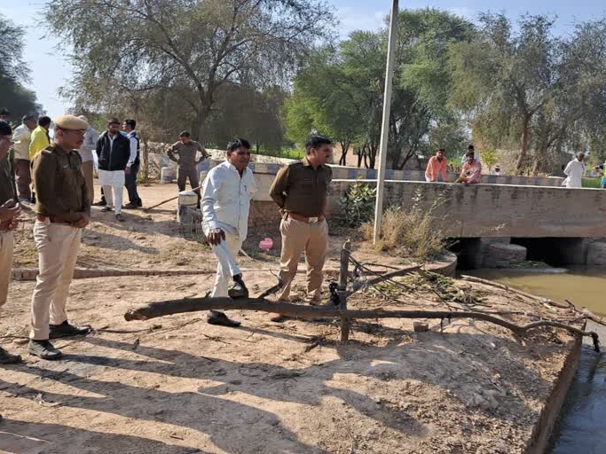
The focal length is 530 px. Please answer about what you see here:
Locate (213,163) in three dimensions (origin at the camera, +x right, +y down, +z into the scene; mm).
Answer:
(-2148, -1520, 12638)

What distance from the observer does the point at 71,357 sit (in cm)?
410

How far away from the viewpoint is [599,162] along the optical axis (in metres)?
26.9

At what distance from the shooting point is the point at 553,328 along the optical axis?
5868 millimetres

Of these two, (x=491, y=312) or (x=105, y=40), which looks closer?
(x=491, y=312)

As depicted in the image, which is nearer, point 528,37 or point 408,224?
point 408,224

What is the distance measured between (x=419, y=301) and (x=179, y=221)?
4.73 m

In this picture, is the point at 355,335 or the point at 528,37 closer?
the point at 355,335

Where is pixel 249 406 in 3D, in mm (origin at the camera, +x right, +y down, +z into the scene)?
(-348, 1176, 3450)

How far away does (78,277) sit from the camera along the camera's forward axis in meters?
6.86

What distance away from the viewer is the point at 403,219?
9.64 meters

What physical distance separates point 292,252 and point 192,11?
1426cm

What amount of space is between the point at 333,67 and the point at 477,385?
2462cm

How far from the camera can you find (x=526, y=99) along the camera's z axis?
21.8m

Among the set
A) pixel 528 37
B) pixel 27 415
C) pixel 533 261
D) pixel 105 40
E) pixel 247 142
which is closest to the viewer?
pixel 27 415

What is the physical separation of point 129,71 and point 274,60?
188 inches

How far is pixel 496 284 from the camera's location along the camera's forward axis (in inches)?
280

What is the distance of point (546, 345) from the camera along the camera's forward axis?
551 centimetres

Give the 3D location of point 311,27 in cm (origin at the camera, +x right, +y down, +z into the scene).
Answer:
(31, -699, 1850)

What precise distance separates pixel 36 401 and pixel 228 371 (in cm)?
129

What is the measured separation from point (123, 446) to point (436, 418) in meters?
2.05

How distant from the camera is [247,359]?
13.8ft

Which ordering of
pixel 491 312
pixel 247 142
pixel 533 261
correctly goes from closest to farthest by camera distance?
pixel 247 142
pixel 491 312
pixel 533 261
